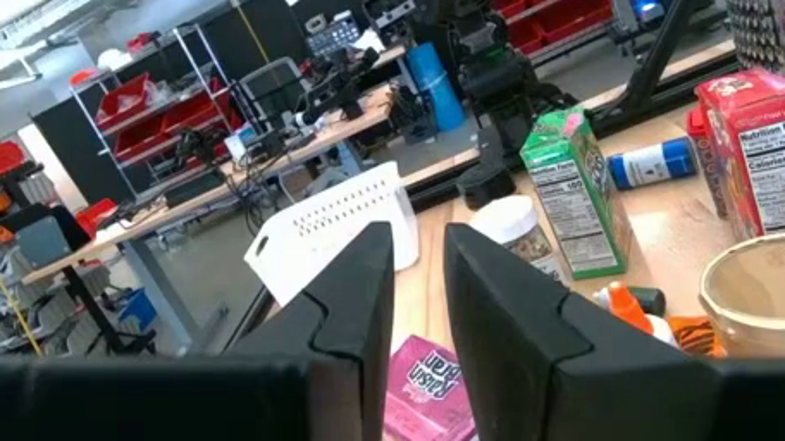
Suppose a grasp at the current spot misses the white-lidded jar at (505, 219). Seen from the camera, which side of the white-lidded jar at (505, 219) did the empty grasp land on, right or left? left
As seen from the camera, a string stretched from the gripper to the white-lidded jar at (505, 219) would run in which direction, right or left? right
